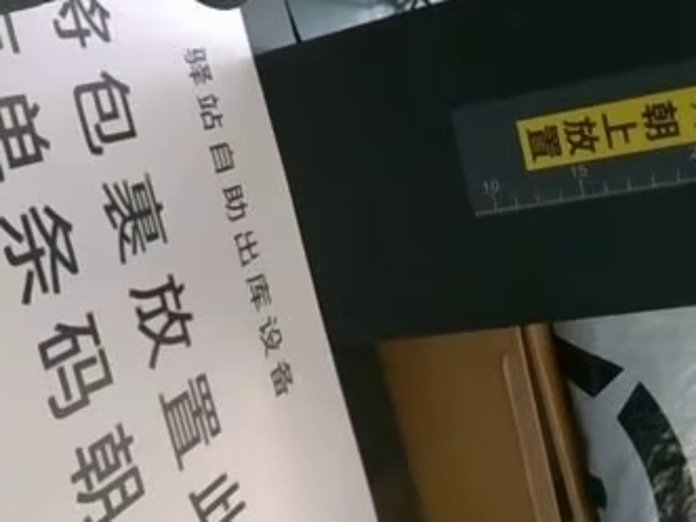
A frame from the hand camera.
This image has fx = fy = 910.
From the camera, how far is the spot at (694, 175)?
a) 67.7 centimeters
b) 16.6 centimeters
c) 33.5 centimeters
c
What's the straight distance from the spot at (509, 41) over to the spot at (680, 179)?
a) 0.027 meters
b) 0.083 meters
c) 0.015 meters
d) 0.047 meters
b
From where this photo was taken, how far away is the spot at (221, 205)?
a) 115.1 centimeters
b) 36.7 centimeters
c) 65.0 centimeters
b
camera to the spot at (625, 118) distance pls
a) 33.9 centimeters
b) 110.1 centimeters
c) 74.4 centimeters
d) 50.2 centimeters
a
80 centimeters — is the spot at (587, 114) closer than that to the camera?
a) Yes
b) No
a
